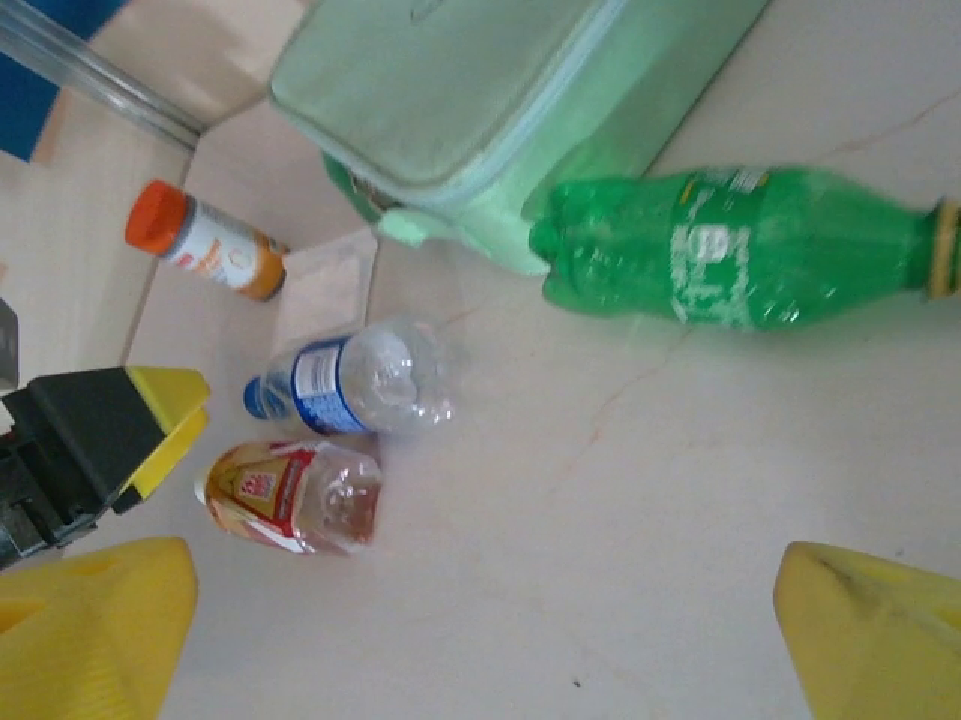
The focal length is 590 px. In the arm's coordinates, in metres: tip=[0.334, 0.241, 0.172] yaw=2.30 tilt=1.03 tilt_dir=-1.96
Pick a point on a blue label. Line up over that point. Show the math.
Blue label: pixel (325, 411)
Where the gripper would land: (742, 597)
Gap right in the image ≈ -0.184 m
Gap up in the image ≈ 0.092 m
Image right, in the arm's axes = (cos(yaw), sin(yaw)) = (cos(2.30), sin(2.30)) = (-0.666, 0.746)
Image up, in the arm's axes = (-sin(yaw), cos(yaw)) = (-0.746, -0.666)
Move = gap right · image right + gap up · image up = -0.184 · (-0.666, 0.746) + 0.092 · (-0.746, -0.666) = (0.054, -0.199) m
Target = tip + move = (0.334, 0.241) + (0.054, -0.199) = (0.388, 0.042) m
Length of the move = √(0.054² + (-0.199)²) = 0.206 m
Lined up before the move (within 0.02 m)? 0.206 ≥ 0.02, so no
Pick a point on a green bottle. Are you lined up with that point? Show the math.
Green bottle: pixel (745, 248)
Where the gripper would land: (742, 597)
Gap right in the image ≈ 0.032 m
Gap up in the image ≈ 0.104 m
Image right, in the arm's axes = (cos(yaw), sin(yaw)) = (cos(2.30), sin(2.30)) = (-0.666, 0.746)
Image up, in the arm's axes = (-sin(yaw), cos(yaw)) = (-0.746, -0.666)
Move = gap right · image right + gap up · image up = 0.032 · (-0.666, 0.746) + 0.104 · (-0.746, -0.666) = (-0.099, -0.045) m
Target = tip + move = (0.334, 0.241) + (-0.099, -0.045) = (0.235, 0.196) m
Length of the move = √((-0.099)² + (-0.045)²) = 0.109 m
Lined up (within 0.02 m)? 0.109 ≥ 0.02, so no
